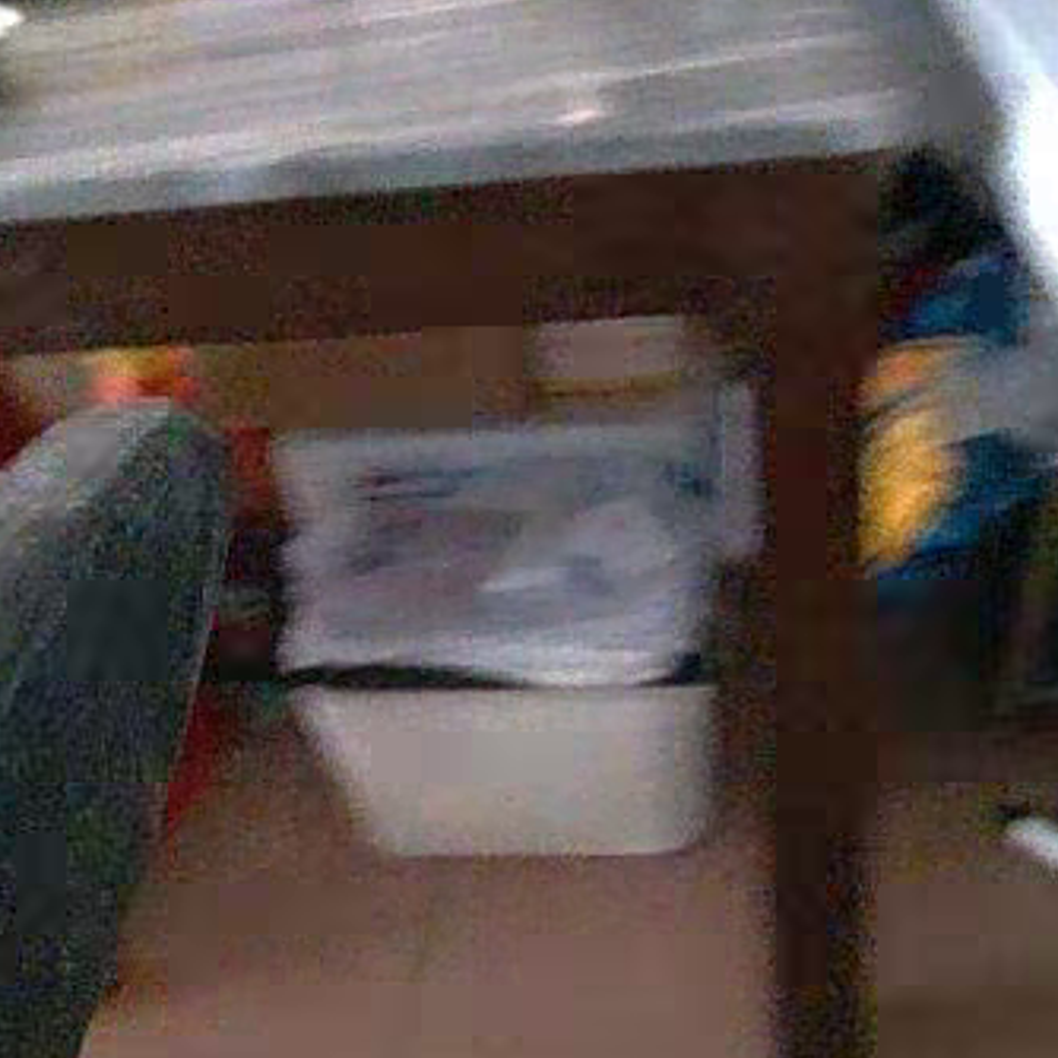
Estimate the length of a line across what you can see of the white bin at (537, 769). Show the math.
True span ≈ 31.3 cm
Edges: (334, 769), (714, 769)
Span in the image = 714 − 334 = 380 px
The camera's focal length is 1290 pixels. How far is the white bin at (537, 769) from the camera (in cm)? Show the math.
Distance from the camera = focal length × true span / span in the image = 1290 × 31.3 / 380 = 106.3 cm
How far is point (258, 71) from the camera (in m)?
0.617
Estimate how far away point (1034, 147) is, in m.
0.476
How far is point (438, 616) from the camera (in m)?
0.983
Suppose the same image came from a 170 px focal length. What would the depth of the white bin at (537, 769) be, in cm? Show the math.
Distance from the camera = focal length × true span / span in the image = 170 × 31.3 / 380 = 14.0 cm
